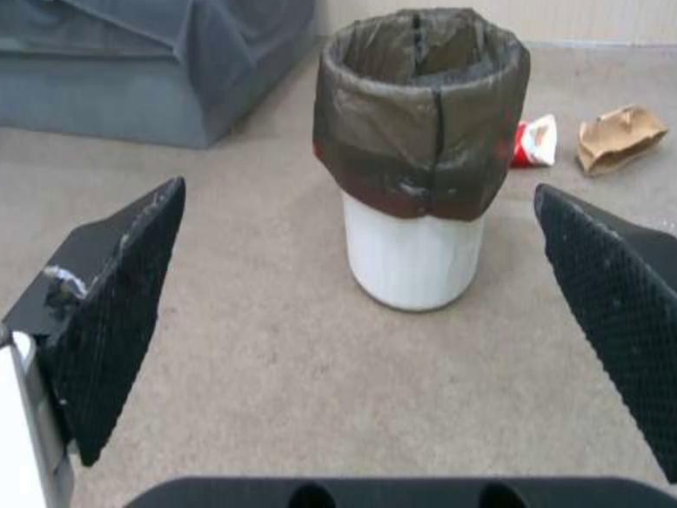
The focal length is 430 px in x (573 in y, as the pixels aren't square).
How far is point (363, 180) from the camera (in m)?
0.528
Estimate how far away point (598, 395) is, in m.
0.484
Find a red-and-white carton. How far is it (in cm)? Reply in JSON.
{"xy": [534, 139], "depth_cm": 85.4}
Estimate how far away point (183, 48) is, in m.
0.876
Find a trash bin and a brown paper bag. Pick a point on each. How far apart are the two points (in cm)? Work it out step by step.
Trash bin: pixel (418, 159), depth ≈ 48.4 cm
Brown paper bag: pixel (620, 136), depth ≈ 84.2 cm
Offset across the image ≈ 50.0 cm
Depth offset = 84.2 - 48.4 = 35.8 cm
Total distance = sqrt(offset across the image^2 + depth offset^2) = sqrt(50.0^2 + 35.8^2) = 61.5 cm
